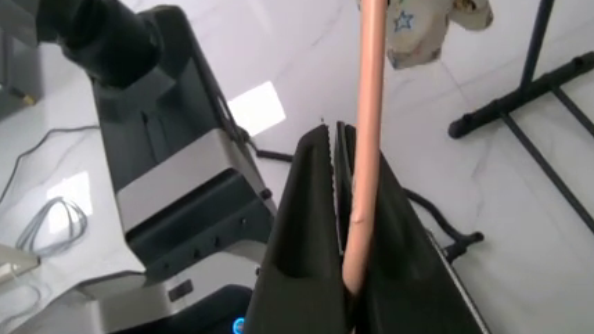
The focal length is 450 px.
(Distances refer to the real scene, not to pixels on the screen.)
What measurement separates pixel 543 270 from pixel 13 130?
1.81 m

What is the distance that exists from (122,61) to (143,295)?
25.3cm

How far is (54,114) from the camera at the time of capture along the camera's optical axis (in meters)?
1.64

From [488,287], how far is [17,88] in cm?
170.6

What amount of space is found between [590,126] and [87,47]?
3.630 ft

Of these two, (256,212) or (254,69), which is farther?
(254,69)

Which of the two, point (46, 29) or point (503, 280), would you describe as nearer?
point (46, 29)

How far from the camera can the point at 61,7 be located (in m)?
0.41

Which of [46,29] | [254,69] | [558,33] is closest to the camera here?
[46,29]

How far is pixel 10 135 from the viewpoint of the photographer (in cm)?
168.5

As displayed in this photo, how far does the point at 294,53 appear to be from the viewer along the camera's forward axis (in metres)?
1.41

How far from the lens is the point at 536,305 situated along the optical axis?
0.96m

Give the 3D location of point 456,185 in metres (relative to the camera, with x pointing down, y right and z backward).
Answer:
(0.043, 0.394, -1.114)

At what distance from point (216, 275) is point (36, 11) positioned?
0.29 metres

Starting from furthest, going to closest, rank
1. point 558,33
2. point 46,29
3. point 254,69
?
1. point 254,69
2. point 558,33
3. point 46,29

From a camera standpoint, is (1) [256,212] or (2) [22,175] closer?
(1) [256,212]

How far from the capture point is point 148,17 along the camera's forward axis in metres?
0.53

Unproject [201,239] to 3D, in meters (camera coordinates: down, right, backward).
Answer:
(0.073, -0.098, -0.461)

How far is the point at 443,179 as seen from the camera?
3.703 ft

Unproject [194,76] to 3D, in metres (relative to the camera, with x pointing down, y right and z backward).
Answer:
(-0.102, -0.116, -0.504)

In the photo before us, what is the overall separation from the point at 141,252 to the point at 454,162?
87.6cm

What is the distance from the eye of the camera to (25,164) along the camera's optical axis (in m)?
1.59

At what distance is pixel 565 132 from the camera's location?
42.72 inches
